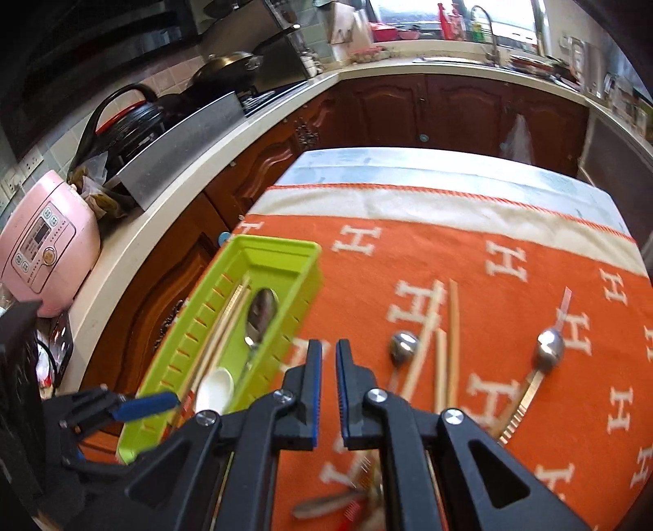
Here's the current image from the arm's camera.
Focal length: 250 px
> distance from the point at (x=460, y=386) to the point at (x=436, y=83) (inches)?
approx 40.2in
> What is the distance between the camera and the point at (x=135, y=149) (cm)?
It's about 36.5cm away.
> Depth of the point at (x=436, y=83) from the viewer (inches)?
Roughly 26.0in.
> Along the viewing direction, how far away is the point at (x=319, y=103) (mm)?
Somewhere near 704mm.
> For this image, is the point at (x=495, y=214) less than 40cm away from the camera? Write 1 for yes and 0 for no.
1
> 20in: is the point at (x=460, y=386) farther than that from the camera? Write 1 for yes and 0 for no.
0
